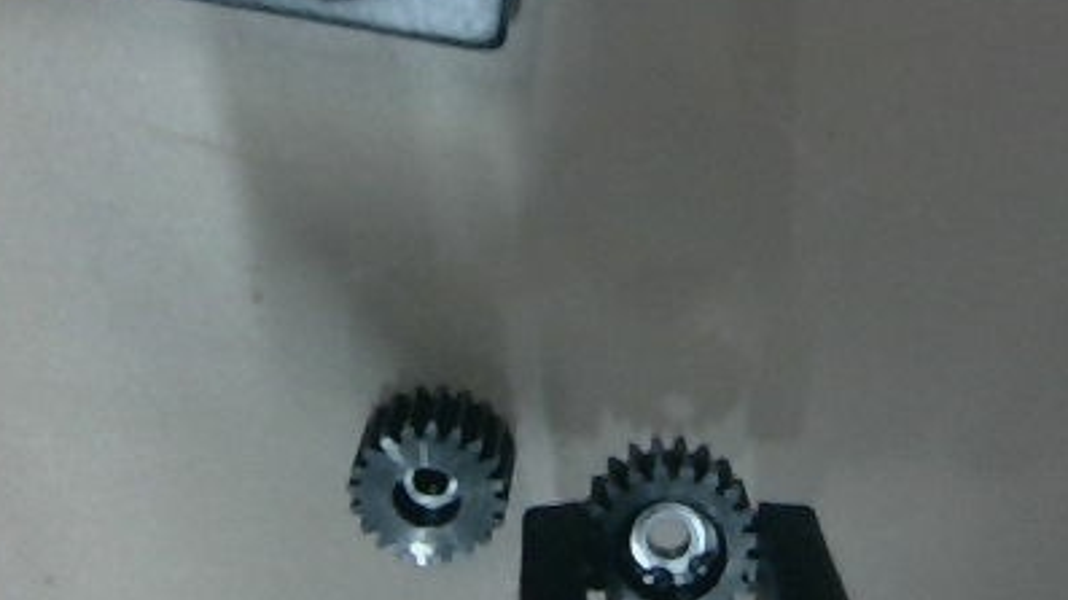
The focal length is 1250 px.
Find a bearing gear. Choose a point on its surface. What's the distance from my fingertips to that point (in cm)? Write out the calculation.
Where the fingertips would meet: pixel (669, 584), depth ≈ 16.0 cm
Bearing gear: pixel (431, 480), depth ≈ 17.0 cm
Forward = object depth - fingertip depth = 17.0 - 16.0 = 1.0 cm
Right of the fingertips ≈ -3.2 cm
Down from the fingertips ≈ -1.1 cm
Distance = √(forward² + right² + down²) = √(1.0² + (-3.2)² + (-1.1)²) = 3.5 cm
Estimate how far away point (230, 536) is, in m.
0.18
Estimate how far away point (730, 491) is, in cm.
14.8
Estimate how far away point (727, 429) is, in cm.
17.5
